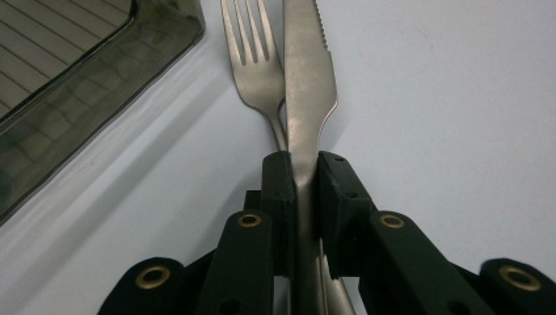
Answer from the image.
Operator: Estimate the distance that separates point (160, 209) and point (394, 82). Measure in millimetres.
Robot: They're about 119 millimetres apart.
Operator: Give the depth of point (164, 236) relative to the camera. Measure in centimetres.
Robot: Point (164, 236) sits about 10.6 centimetres away.
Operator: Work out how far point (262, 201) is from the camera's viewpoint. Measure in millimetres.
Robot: About 73 millimetres from the camera.
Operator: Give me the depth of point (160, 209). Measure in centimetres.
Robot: 11.0 centimetres, roughly.
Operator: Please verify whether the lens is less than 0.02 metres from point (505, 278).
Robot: No.
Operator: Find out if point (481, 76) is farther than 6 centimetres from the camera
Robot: Yes.
